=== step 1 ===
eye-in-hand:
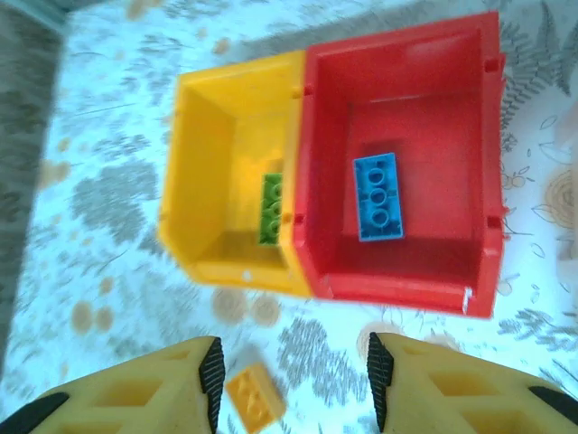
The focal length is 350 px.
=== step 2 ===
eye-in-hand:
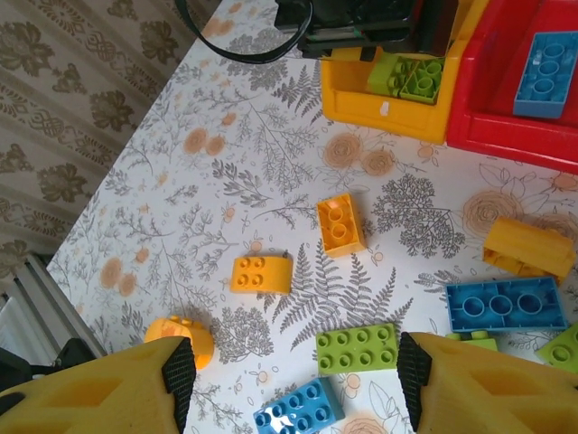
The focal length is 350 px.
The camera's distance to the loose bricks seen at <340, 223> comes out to 0.30m.
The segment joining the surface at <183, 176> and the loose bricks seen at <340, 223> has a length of 0.24m.
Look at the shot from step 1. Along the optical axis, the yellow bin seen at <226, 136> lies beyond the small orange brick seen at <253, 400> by 0.05m.
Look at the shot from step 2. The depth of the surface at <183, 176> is 0.45m.
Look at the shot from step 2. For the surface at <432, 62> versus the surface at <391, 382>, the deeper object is the surface at <432, 62>.
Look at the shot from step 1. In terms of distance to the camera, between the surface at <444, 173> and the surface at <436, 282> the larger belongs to the surface at <444, 173>.
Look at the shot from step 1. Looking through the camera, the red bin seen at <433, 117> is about 0.28m away.
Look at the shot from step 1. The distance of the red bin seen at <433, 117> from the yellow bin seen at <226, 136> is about 0.19m.
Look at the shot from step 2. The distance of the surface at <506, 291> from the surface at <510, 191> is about 0.08m.
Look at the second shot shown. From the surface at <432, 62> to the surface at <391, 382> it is 0.27m.
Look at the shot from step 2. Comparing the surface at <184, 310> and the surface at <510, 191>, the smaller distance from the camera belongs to the surface at <510, 191>.
